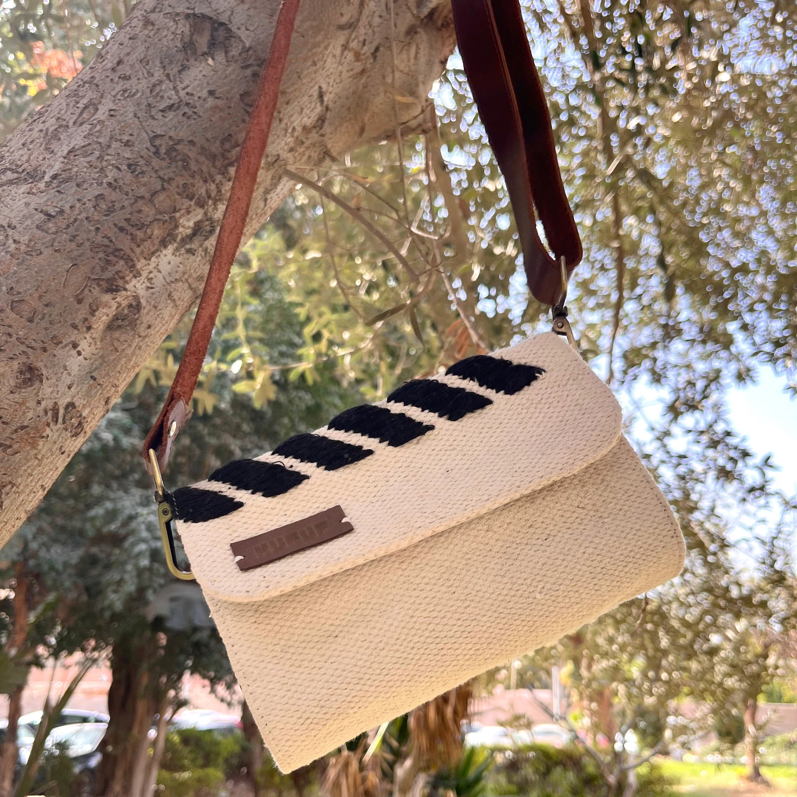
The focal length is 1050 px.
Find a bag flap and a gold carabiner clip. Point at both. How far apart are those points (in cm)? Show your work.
Bag flap: pixel (401, 469), depth ≈ 54.9 cm
Gold carabiner clip: pixel (166, 522), depth ≈ 52.3 cm
Offset in the image plane ≈ 11.9 cm
Depth offset = 54.9 - 52.3 = 2.6 cm
Distance = sqrt(offset in the image plane^2 + depth offset^2) = sqrt(11.9^2 + 2.6^2) = 12.2 cm
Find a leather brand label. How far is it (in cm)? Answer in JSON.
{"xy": [290, 539], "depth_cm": 52.4}
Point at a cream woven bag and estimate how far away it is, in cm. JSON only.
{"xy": [425, 540], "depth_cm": 52.8}
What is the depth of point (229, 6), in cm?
59.1
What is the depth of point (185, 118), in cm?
56.4
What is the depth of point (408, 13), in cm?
68.0
